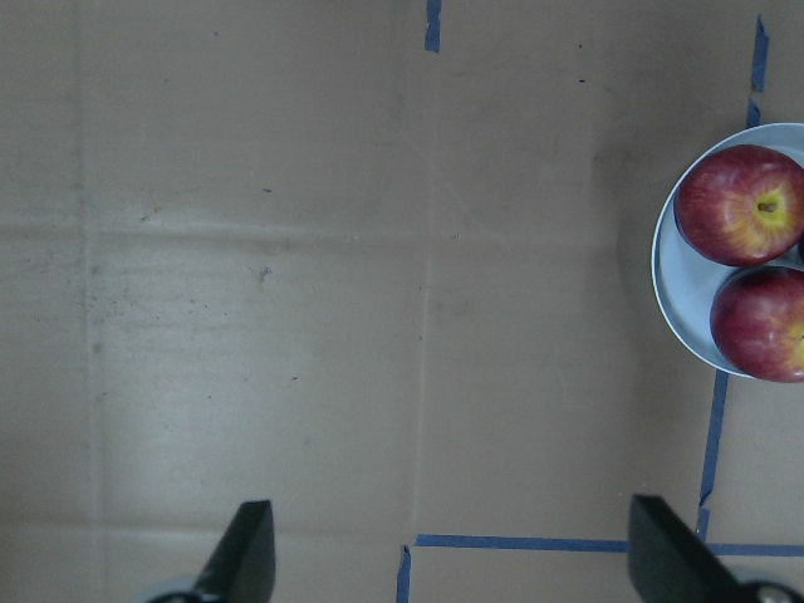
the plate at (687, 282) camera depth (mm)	429
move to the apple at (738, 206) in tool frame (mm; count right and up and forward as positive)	193, 96, 213
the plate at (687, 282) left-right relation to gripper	right
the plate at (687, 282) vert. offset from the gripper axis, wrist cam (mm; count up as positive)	45
